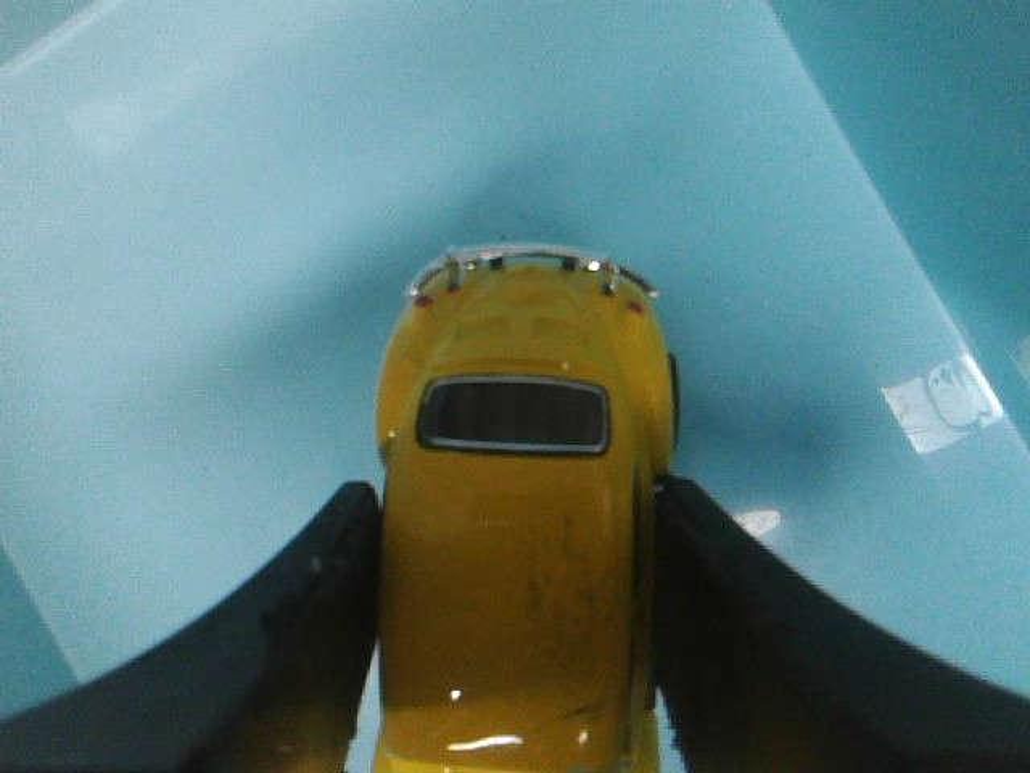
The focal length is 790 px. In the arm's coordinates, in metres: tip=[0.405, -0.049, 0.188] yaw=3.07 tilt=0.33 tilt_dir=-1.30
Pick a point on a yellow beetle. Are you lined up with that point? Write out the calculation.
Yellow beetle: pixel (527, 417)
Going straight down, the gripper lands at: (513, 580)
Gap right in the picture ≈ 0.001 m
Gap up in the picture ≈ 0.024 m
Picture right, in the arm's axes = (cos(yaw), sin(yaw)) = (cos(3.07), sin(3.07)) = (-0.997, 0.072)
Picture up, in the arm's axes = (-sin(yaw), cos(yaw)) = (-0.072, -0.997)
Move = gap right × picture right + gap up × picture up = 0.001 × (-0.997, 0.072) + 0.024 × (-0.072, -0.997) = (-0.003, -0.024) m
Goal = tip + move = (0.405, -0.049) + (-0.003, -0.024) = (0.402, -0.073) m
Length of the move = √((-0.003)² + (-0.024)²) = 0.024 m
Lined up (within 0.02 m)? 0.024 ≥ 0.02, so no
